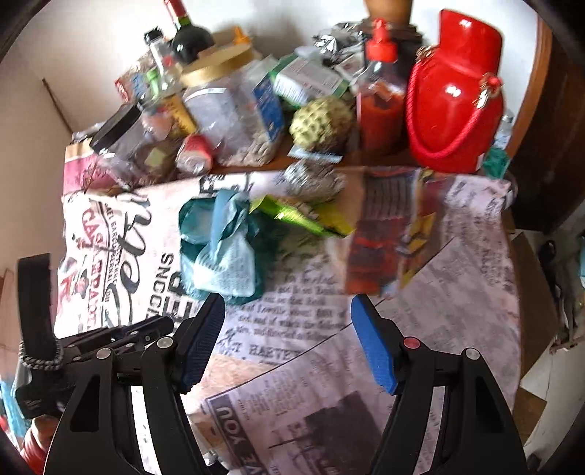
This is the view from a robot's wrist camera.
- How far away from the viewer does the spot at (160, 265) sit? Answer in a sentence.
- The depth of the spot at (160, 265) is 25.7 centimeters.
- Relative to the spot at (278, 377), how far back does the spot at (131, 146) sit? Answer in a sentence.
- The depth gap between the spot at (278, 377) and the farther spot at (131, 146) is 6.1 centimeters.
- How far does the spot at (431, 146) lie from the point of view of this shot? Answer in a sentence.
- Measured from the camera, the spot at (431, 146) is 17.9 centimeters away.
